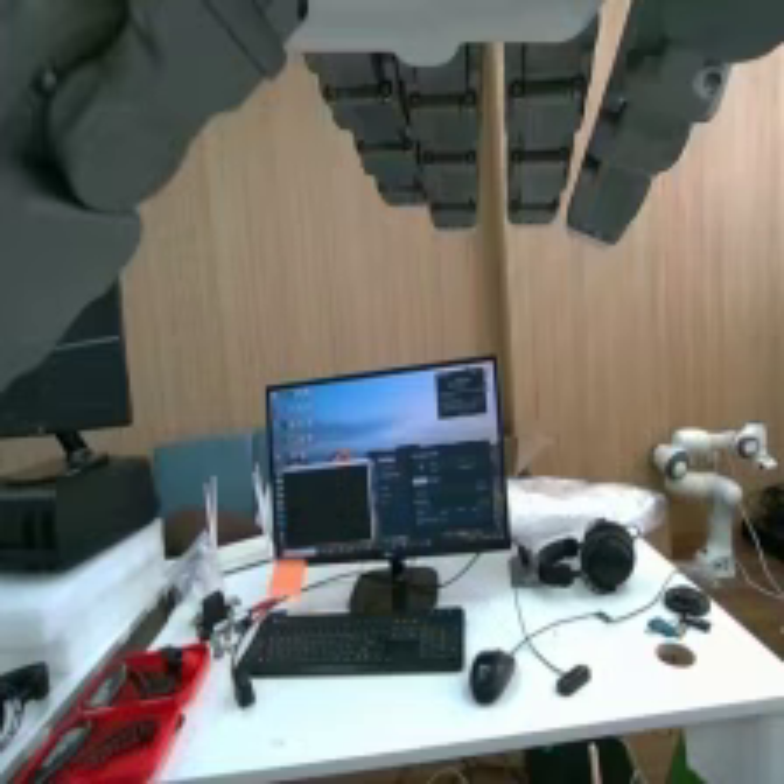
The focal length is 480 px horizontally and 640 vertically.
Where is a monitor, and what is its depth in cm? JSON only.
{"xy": [411, 463], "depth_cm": 107.7}
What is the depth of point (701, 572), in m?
2.486
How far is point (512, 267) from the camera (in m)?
2.528
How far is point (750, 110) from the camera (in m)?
2.587
